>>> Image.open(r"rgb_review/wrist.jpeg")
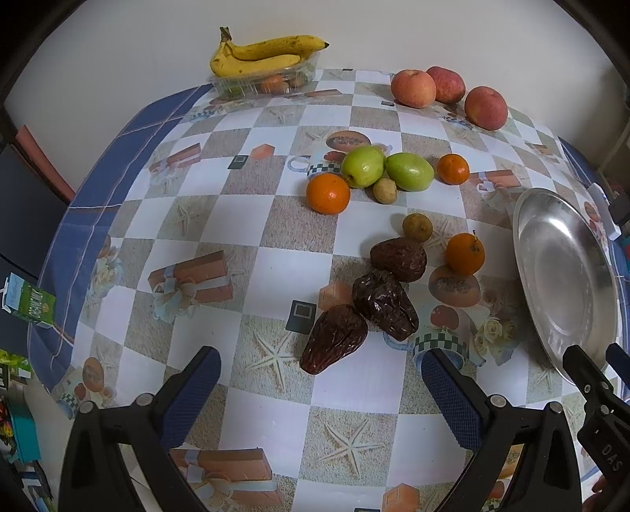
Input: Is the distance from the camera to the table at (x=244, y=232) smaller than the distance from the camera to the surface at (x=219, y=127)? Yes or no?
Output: yes
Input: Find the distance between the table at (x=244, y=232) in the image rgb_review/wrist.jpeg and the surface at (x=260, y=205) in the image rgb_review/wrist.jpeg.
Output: 0.034 meters
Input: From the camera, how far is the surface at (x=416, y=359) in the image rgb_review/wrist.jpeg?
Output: 0.167 meters
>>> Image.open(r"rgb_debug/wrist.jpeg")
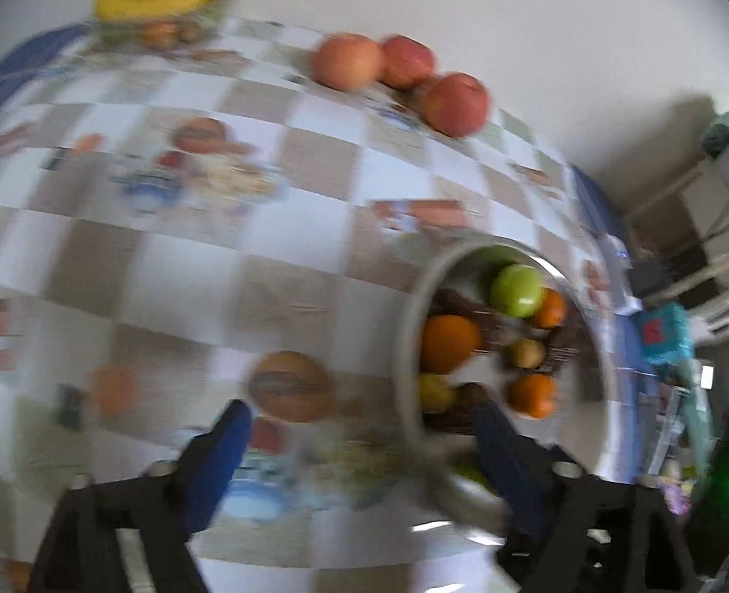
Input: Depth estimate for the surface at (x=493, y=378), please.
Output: 0.229 meters
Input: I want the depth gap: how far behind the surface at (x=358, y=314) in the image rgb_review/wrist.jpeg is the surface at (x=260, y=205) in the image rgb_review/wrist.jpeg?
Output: 0.069 meters
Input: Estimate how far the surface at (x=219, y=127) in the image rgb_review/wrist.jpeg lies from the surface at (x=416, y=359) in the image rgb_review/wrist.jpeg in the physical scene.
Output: 0.388 meters
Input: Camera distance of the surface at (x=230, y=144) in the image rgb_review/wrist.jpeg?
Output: 0.274 meters
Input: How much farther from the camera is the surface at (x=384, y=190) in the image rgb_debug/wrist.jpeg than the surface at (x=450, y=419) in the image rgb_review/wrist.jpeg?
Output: 0.175 meters
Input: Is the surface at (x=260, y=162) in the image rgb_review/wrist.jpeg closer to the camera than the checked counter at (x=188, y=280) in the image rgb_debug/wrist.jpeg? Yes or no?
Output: no
